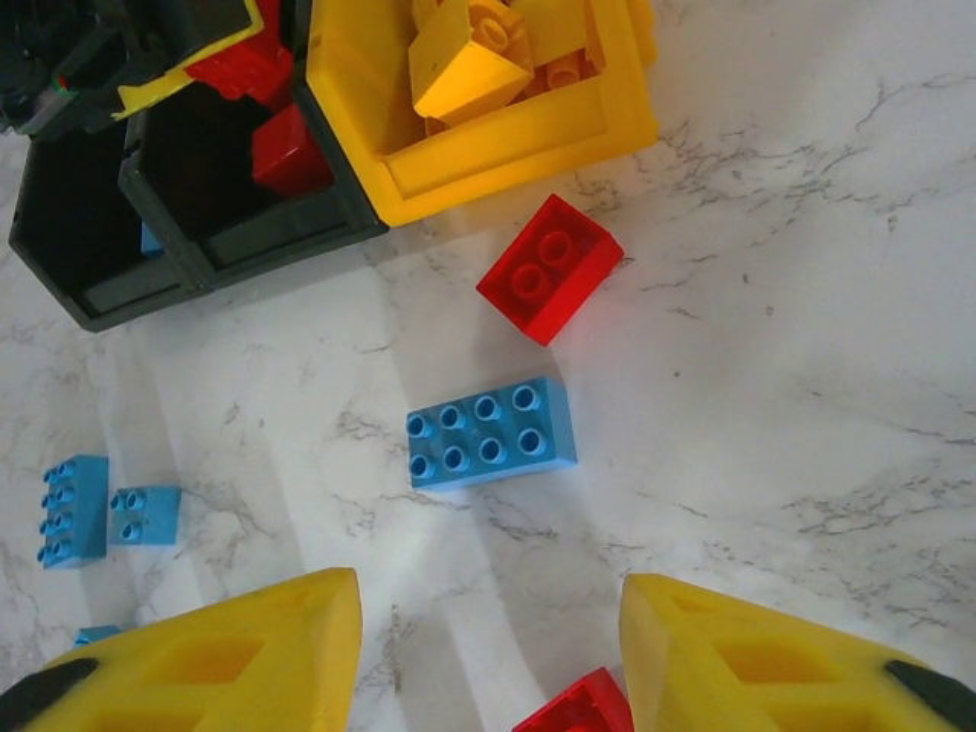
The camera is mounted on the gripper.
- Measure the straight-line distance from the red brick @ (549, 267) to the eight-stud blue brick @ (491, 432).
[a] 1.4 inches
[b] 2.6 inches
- b
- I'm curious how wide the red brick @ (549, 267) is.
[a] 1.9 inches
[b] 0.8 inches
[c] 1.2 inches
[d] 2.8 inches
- a
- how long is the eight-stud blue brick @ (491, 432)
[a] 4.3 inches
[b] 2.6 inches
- b
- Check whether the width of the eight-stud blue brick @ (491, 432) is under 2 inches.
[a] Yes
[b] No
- a
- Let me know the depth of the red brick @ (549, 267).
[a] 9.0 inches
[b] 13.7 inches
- a
